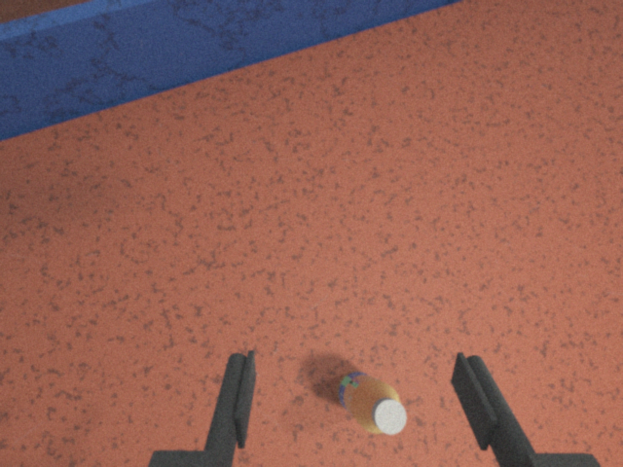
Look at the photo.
distant one of pixel <71, 1>, the bottle @ <371, 403>	pixel <71, 1>
distant one of pixel <352, 81>, pixel <233, 287>	pixel <352, 81>
distant one of pixel <257, 309>, pixel <561, 197>	pixel <561, 197>
distant one of pixel <105, 341>, pixel <488, 261>	pixel <488, 261>
